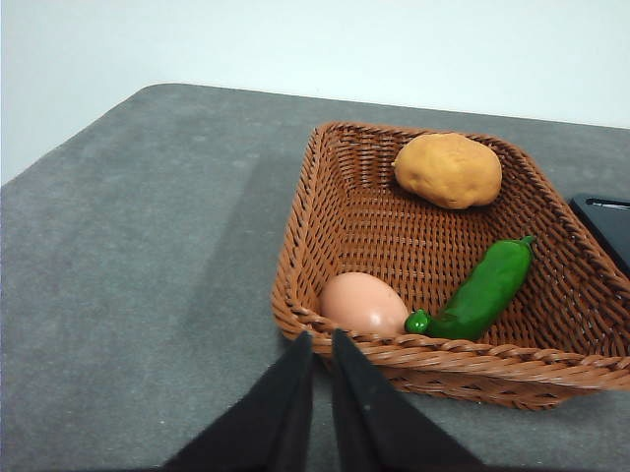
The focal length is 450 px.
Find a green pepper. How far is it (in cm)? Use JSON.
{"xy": [483, 289], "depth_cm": 27.3}
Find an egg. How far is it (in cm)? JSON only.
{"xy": [362, 303], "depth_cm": 24.1}
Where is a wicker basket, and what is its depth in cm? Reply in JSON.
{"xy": [340, 212], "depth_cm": 37.7}
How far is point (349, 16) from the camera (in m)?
0.649
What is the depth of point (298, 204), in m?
0.297
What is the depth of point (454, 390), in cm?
24.2
